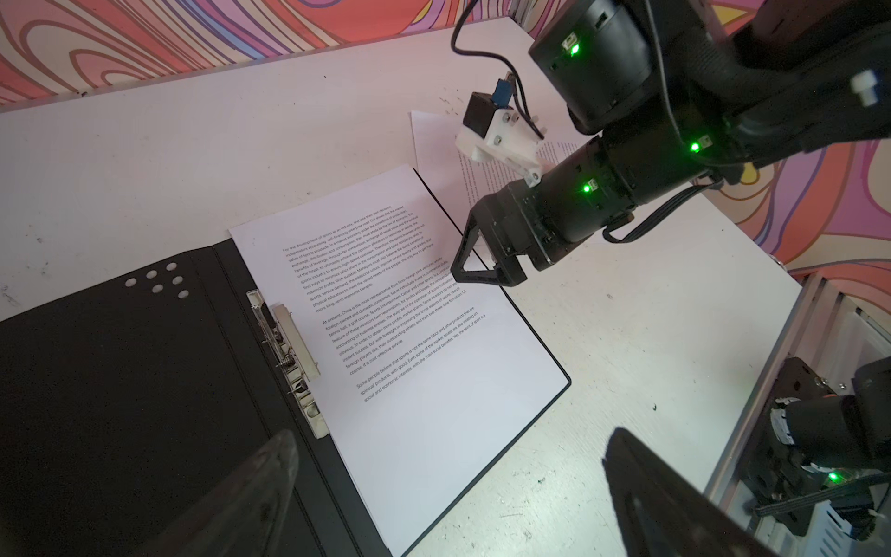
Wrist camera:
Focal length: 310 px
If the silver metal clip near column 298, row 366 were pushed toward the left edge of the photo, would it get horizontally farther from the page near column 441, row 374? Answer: Yes.
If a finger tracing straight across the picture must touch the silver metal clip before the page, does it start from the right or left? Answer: Left.
